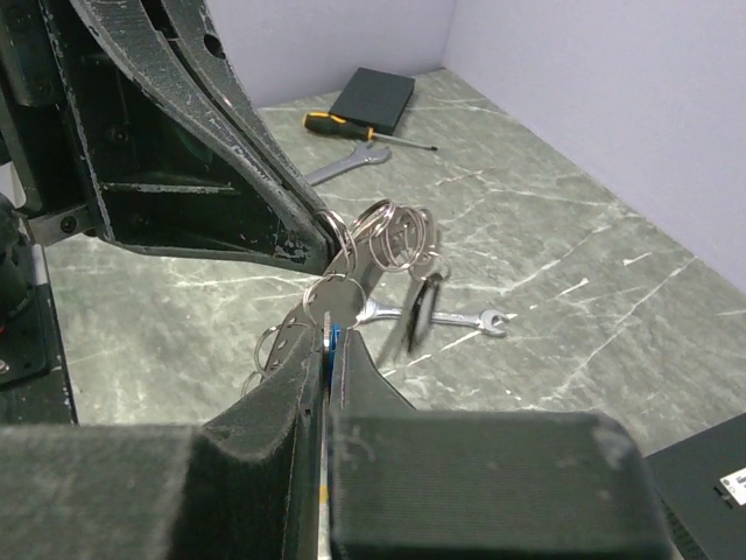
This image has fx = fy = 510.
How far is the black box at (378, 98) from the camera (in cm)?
84.2
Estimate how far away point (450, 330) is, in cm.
52.7
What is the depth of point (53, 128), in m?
0.165
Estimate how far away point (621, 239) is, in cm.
64.0
